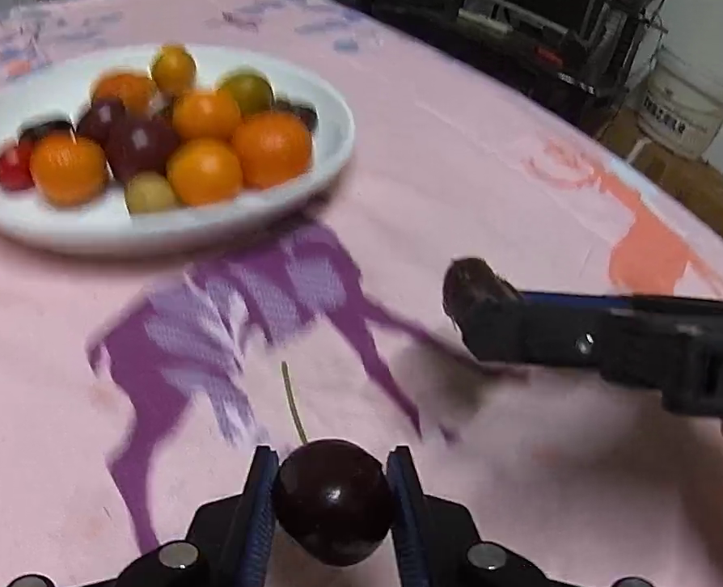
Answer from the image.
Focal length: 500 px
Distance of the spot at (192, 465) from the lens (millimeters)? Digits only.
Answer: 162
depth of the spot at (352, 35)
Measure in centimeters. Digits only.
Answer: 50.2
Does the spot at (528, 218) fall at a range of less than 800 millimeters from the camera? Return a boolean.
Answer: True
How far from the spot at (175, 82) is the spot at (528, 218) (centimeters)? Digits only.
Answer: 27.3
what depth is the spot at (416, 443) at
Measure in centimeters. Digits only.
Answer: 18.8
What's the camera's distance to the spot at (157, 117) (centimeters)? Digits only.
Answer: 24.3
